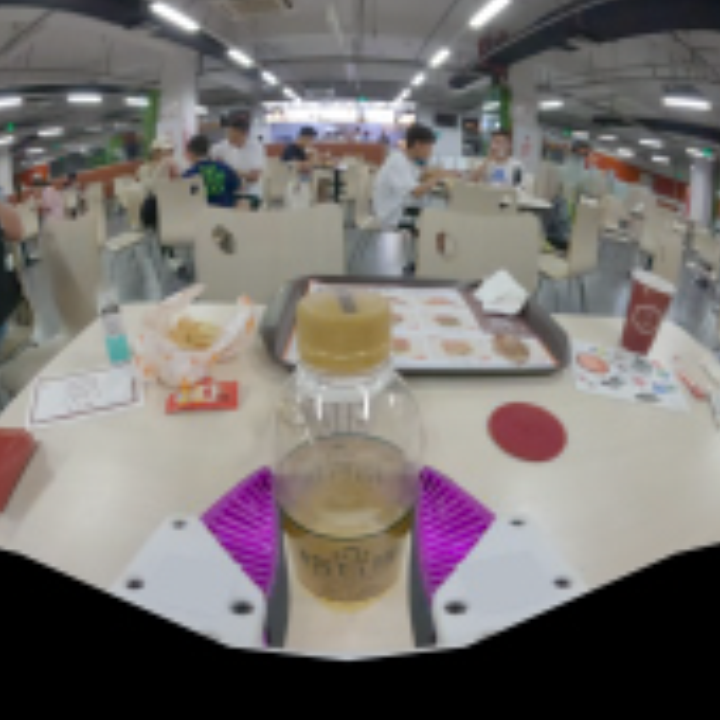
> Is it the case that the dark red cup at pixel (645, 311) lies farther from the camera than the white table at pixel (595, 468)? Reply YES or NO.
YES
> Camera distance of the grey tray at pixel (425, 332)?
The grey tray at pixel (425, 332) sits about 52.4 cm away.
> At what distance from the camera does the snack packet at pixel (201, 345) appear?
Looks like 43.1 cm.
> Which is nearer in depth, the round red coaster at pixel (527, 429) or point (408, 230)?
The nearer one is the round red coaster at pixel (527, 429).
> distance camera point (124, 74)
The camera is 400.9 cm from point (124, 74).
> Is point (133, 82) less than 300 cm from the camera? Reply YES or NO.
NO
